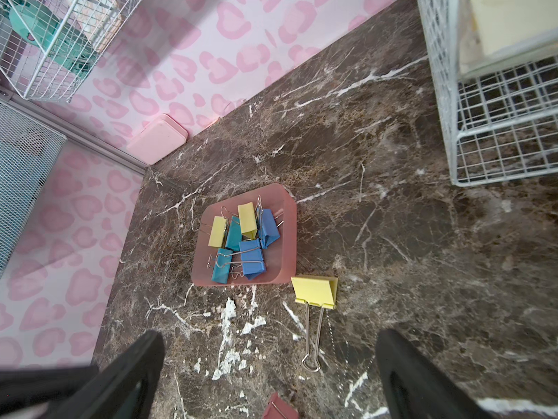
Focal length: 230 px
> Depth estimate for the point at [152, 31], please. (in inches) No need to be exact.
Roughly 18 inches
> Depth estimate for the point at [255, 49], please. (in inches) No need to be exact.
Roughly 19 inches
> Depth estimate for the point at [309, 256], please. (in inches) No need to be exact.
Roughly 12 inches
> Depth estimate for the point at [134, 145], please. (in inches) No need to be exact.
Roughly 27 inches
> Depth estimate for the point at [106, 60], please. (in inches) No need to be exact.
Roughly 19 inches
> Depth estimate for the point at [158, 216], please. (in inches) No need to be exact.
Roughly 24 inches
